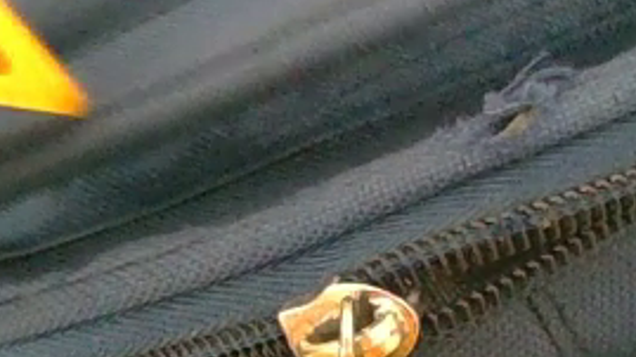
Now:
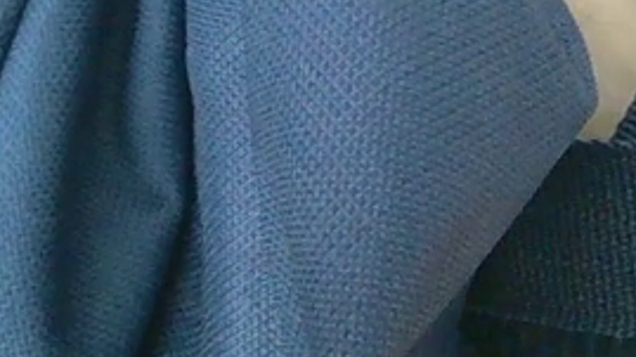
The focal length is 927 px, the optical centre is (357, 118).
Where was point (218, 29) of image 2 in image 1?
out of view
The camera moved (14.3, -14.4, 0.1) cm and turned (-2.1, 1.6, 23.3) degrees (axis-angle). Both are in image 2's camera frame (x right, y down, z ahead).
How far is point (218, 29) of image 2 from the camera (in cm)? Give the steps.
Match in image 1: out of view, so can't triangulate
Estimated depth ≈ 10.5 cm
